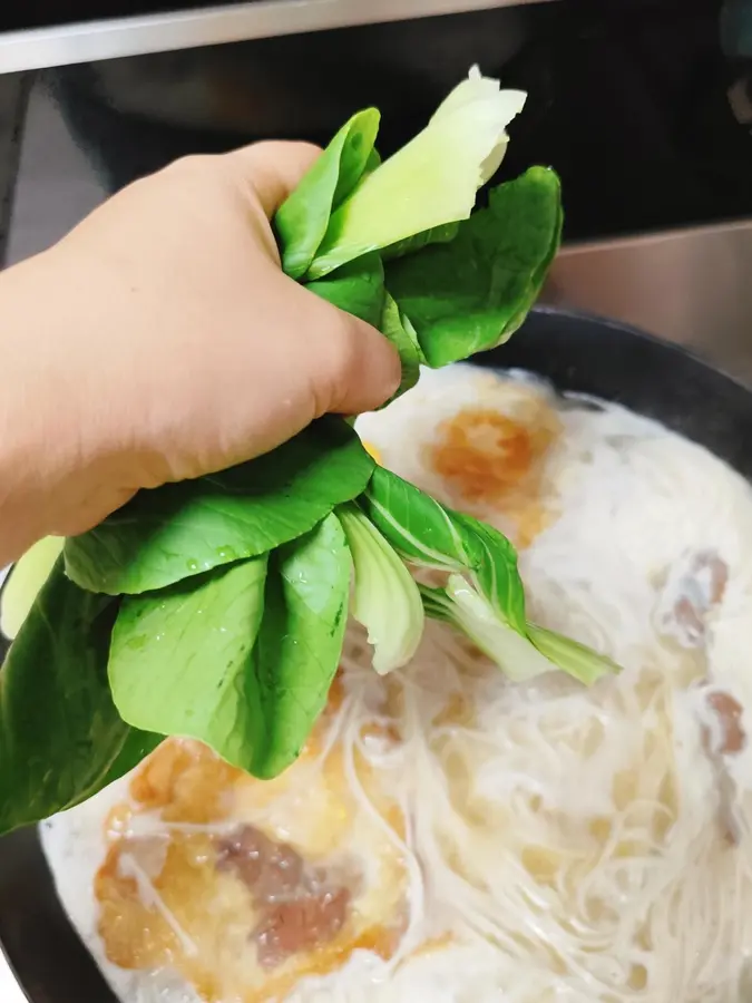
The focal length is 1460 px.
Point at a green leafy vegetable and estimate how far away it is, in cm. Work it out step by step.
Position in the image: (221, 514)
Opposite edges: (71, 576), (368, 456)
Apparent size = sqrt((368 - 71)^2 + (576 - 456)^2) = 320 px
True size ≈ 8.9 cm
Distance from the camera = focal length * true size / apparent size = 1460 * 8.9 / 320 = 40.6 cm
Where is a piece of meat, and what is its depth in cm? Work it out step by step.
Position in the image: (285, 894)
Opposite edges: (234, 831), (324, 943)
Apparent size = sqrt((324 - 234)^2 + (943 - 831)^2) = 144 px
True size ≈ 5.3 cm
Distance from the camera = focal length * true size / apparent size = 1460 * 5.3 / 144 = 53.7 cm
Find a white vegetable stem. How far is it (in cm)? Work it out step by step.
Position in the image: (427, 174)
Opposite edges: (309, 276), (523, 91)
Apparent size = sqrt((523 - 309)^2 + (276 - 91)^2) = 283 px
True size ≈ 8.2 cm
Distance from the camera = focal length * true size / apparent size = 1460 * 8.2 / 283 = 42.3 cm
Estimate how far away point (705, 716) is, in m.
0.578
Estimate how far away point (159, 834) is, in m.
0.554
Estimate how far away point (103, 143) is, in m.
0.695
